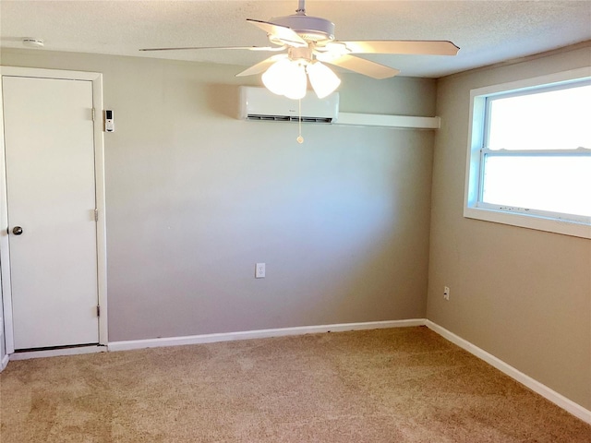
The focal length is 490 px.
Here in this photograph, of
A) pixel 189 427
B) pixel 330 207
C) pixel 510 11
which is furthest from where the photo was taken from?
pixel 330 207

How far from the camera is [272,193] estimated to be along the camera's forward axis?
12.8 feet

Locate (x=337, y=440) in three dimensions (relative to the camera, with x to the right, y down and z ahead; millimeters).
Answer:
(222, 1157, 2578)

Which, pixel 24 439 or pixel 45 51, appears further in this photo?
pixel 45 51

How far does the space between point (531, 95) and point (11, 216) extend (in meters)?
3.65

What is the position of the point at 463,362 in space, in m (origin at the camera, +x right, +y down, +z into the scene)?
(1.23, 1.04, 3.60)

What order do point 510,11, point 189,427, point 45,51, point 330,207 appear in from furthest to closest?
point 330,207 > point 45,51 > point 189,427 > point 510,11

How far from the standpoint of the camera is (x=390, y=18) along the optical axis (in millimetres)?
2355

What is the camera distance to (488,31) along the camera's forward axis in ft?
8.43

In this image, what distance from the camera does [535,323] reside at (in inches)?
126

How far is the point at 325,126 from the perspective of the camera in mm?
3941

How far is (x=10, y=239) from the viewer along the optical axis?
3389 millimetres

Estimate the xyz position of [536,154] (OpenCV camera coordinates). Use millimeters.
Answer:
(1605, -447, 3260)

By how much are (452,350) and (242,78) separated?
2.65 meters

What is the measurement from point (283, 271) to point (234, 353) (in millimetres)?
769

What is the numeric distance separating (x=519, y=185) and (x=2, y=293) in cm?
368

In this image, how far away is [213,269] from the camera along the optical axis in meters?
3.85

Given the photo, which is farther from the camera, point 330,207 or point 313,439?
point 330,207

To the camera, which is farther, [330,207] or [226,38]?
[330,207]

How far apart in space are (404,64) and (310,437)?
2.54 m

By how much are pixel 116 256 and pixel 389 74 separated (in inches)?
95.9

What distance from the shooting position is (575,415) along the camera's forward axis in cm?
288

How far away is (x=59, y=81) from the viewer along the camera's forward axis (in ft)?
11.0
